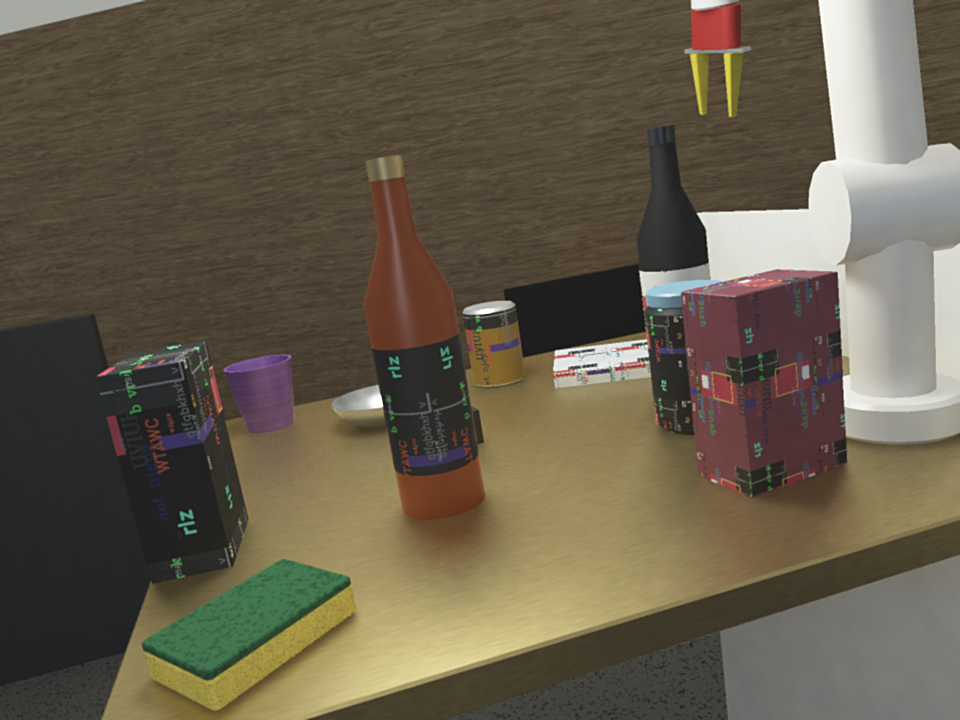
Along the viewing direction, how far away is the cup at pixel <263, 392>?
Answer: 96.7 cm
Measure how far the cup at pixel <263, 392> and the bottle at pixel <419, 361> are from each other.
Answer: 43.3 cm
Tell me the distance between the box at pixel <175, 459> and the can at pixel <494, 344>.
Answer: 51.0 cm
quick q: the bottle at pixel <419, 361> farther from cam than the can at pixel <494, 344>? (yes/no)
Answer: no
